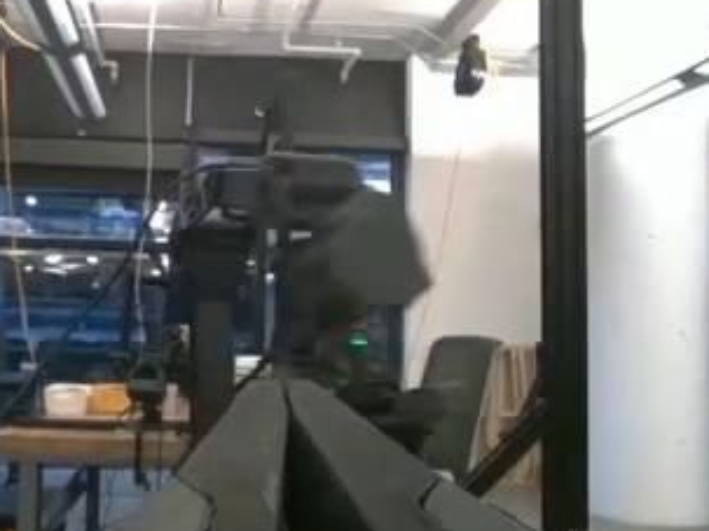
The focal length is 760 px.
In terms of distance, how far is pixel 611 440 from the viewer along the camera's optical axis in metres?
4.150

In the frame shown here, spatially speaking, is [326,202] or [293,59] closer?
[326,202]

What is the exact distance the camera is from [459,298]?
15.395 feet

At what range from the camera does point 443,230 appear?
186.76 inches

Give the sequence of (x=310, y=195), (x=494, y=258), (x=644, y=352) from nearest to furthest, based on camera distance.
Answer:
(x=310, y=195), (x=644, y=352), (x=494, y=258)

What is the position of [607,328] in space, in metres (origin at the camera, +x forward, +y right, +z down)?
(4.192, 1.277, 0.331)

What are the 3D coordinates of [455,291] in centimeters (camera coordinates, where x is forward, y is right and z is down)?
(469.7, 57.3, 15.6)

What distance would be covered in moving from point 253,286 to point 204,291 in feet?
0.166

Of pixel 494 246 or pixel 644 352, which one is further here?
pixel 494 246

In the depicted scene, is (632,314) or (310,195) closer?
(310,195)

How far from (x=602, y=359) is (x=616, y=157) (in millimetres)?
1050

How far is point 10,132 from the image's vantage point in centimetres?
449.3

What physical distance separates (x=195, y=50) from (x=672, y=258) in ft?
9.750

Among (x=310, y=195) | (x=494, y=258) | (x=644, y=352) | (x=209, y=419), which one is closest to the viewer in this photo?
(x=310, y=195)

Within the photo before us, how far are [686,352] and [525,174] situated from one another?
4.426 ft

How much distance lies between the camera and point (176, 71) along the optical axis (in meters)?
4.728

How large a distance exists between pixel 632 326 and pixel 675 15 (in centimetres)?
153.3

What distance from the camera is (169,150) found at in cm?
466.9

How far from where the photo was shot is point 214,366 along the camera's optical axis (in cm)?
75.7

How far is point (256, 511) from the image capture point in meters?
0.066

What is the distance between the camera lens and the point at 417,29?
466.6 centimetres

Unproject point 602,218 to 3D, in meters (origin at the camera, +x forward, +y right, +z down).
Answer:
(4.229, 1.259, -0.240)

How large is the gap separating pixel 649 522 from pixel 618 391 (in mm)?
673
